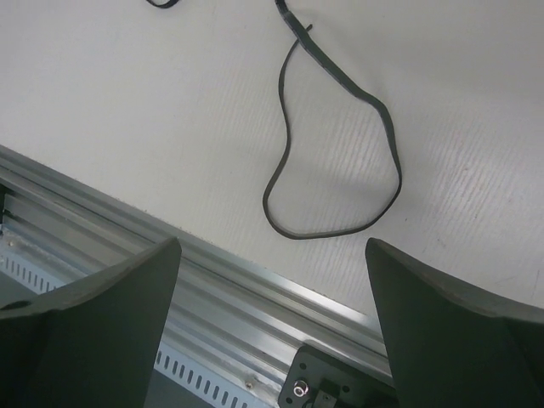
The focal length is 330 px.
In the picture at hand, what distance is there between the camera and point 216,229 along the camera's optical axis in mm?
315

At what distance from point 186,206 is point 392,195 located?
18.9 centimetres

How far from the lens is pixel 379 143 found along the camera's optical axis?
25.2cm

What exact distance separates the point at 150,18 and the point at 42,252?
0.305 m

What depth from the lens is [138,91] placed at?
324 mm

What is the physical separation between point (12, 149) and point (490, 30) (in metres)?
0.502

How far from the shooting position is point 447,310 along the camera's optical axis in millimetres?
79

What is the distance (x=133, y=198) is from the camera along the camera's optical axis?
1.134 feet

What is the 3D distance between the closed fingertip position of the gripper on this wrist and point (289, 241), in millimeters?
143

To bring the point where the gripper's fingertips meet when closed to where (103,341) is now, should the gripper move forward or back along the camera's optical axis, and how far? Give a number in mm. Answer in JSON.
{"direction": "back", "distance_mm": 65}

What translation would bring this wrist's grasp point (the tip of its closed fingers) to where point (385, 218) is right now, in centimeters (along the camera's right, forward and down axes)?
(8.9, 11.0, -1.0)

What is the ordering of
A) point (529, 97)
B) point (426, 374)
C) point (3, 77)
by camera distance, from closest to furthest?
1. point (426, 374)
2. point (529, 97)
3. point (3, 77)

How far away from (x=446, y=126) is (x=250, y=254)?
0.191 metres

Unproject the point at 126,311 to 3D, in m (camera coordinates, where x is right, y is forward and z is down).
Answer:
(-0.043, 0.097, 0.030)

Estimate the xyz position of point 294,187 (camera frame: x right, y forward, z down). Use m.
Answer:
(0.018, 0.282, -0.018)

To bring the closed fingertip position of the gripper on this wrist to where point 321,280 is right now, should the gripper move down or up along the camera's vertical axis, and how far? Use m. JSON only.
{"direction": "down", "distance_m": 0.045}

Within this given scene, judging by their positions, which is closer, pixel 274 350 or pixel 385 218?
pixel 385 218

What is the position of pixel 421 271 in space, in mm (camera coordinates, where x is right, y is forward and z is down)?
(45, 101, 19)

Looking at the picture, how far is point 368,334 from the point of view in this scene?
0.918 feet

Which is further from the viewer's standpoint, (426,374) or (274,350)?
(274,350)

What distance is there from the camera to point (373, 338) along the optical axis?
10.99 inches

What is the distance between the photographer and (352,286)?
0.277 metres

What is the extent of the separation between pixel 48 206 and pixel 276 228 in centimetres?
29.2

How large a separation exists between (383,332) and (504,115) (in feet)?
0.610

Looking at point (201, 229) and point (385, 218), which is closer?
point (385, 218)

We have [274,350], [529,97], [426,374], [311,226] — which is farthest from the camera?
[274,350]

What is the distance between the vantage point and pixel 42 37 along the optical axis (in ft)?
1.176
